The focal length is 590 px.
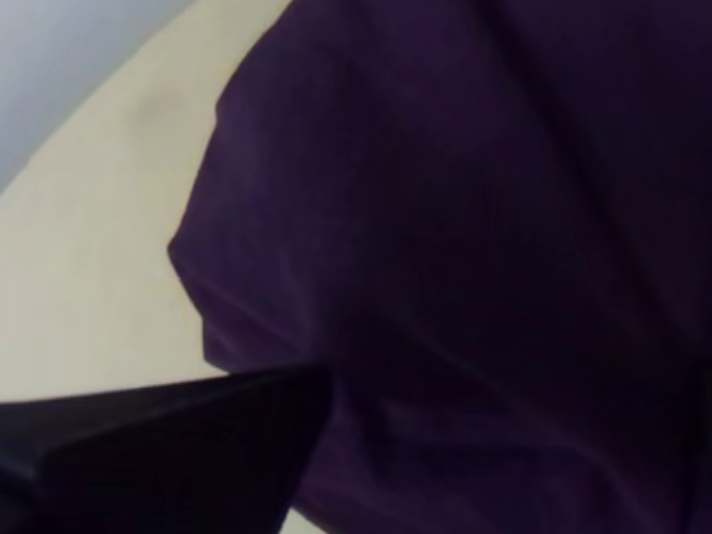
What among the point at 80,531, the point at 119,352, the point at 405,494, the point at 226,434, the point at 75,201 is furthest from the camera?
the point at 75,201

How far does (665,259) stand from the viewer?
0.089m

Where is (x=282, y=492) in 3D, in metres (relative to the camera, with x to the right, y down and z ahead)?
(-0.014, 0.037, 0.092)

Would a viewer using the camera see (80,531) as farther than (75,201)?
No

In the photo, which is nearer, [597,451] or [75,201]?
[597,451]

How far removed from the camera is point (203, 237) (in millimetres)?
136

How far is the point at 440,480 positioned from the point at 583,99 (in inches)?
2.96

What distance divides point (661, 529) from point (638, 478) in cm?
1.0

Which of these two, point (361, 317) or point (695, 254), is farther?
point (361, 317)

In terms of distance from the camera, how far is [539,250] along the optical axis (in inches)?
3.90

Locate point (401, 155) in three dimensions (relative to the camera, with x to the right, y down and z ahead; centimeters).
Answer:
(0.9, -2.2, 11.4)

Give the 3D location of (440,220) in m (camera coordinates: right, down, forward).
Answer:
(0.016, -0.009, 0.108)

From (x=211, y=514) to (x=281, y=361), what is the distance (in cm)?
4.7

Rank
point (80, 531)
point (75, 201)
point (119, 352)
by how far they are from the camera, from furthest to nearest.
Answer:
point (75, 201) > point (119, 352) > point (80, 531)

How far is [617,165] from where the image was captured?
9.5 cm

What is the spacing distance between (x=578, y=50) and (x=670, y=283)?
0.160 feet

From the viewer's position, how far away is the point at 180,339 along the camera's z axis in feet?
0.459

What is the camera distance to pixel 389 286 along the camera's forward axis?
107mm

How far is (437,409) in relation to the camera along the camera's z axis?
101 millimetres

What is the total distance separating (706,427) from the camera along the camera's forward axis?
3.22 inches

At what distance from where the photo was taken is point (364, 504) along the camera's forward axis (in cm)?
10.5

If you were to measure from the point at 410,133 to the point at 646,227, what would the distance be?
5.0 cm

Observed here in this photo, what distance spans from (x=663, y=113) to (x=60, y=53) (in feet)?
0.787
